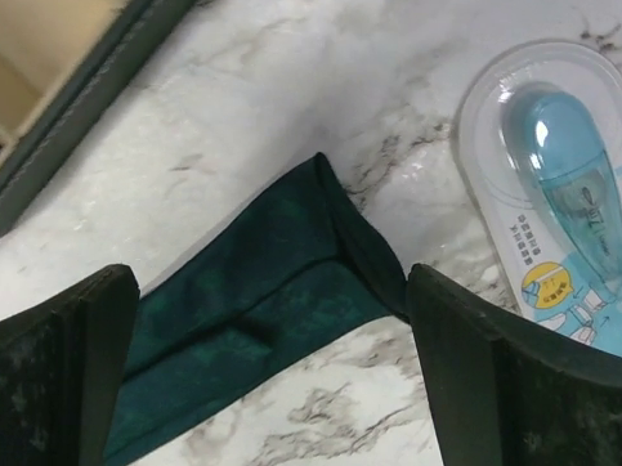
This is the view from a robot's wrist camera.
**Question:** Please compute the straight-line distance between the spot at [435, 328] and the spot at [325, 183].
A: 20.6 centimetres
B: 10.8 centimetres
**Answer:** B

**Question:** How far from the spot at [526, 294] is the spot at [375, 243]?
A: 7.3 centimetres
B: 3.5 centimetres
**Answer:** A

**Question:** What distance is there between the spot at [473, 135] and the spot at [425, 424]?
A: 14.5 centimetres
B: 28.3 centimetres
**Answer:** A

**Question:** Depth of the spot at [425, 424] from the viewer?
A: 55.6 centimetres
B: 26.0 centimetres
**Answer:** B

